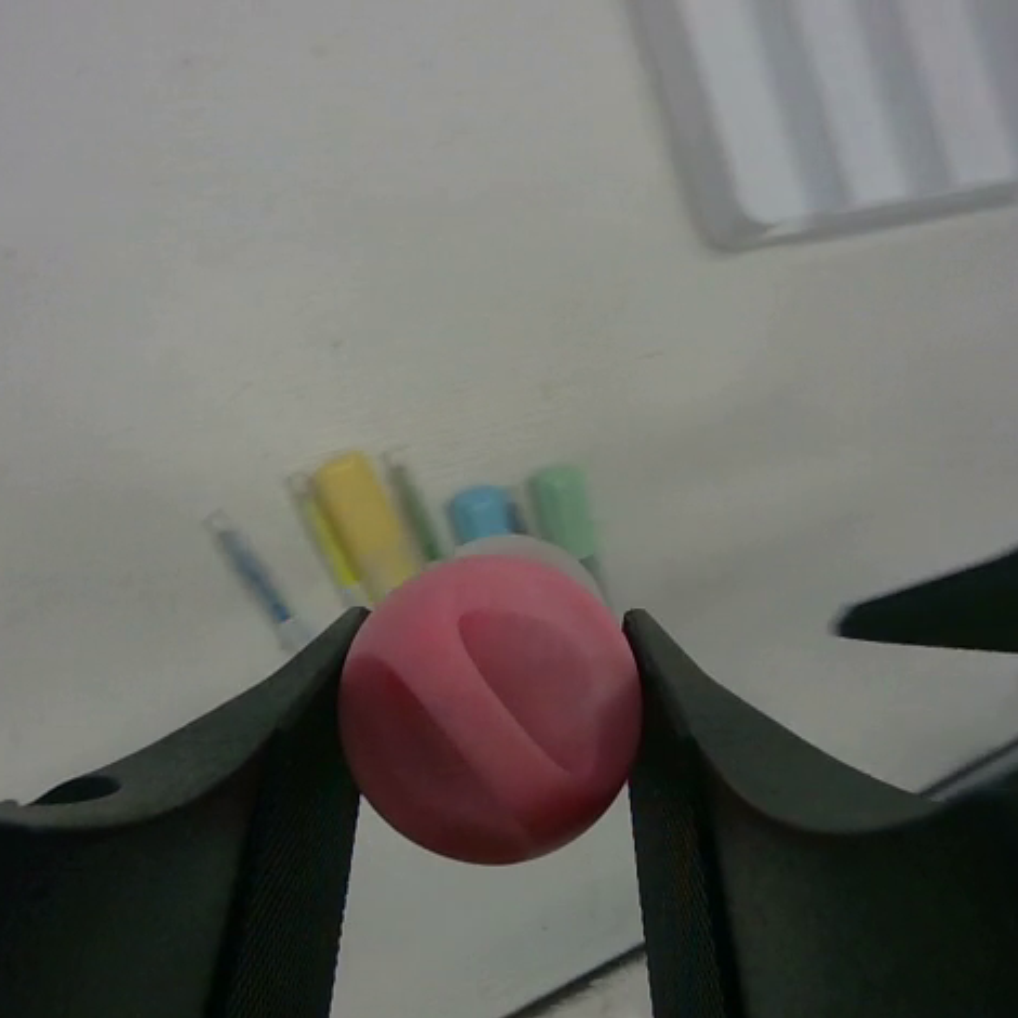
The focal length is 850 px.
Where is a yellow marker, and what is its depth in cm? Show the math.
Location: (362, 518)
Opposite edges: (339, 538), (392, 510)
Size in pixels = √((392 - 339)² + (538 - 510)²) = 60 px
Actual size ≈ 2.5 cm
Distance from the camera = focal length · actual size / size in pixels = 850 · 2.5 / 60 = 35.4 cm
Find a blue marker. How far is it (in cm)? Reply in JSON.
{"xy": [248, 564], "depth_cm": 34.8}
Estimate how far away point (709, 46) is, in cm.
45.9
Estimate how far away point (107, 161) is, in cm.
34.0
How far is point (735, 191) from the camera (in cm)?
43.4
